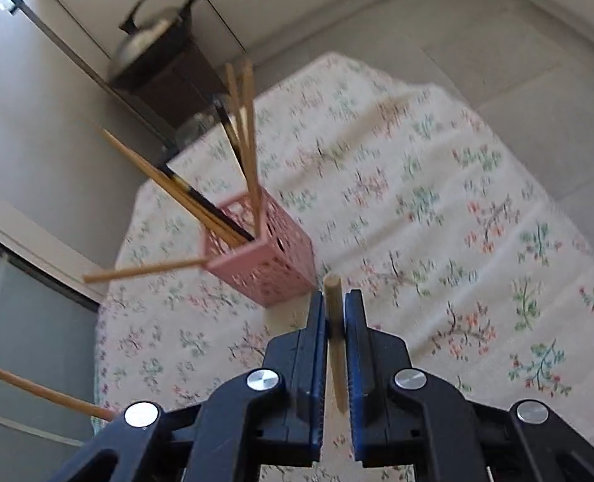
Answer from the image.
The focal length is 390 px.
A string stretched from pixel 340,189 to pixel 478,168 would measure 6.3 in.
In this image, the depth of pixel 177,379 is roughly 17.1 in.
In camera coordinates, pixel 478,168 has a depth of 14.4 in.
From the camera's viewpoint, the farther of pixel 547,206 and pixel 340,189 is pixel 340,189.
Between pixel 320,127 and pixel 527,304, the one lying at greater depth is pixel 320,127.
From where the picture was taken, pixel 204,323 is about 18.0 in away.
